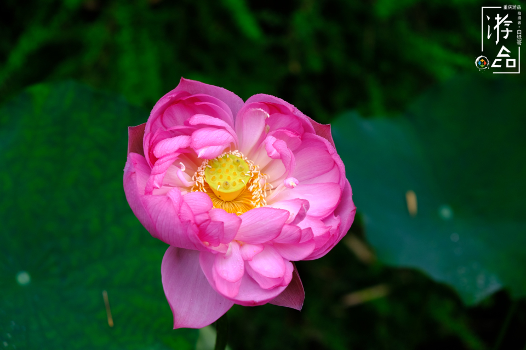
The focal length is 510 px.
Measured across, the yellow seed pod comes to 0.029 m.
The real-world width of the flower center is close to 0.054 m.
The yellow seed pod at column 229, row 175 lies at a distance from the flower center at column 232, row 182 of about 0.006 m.
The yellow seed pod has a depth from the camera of 0.366 m.
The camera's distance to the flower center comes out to 0.365 m.
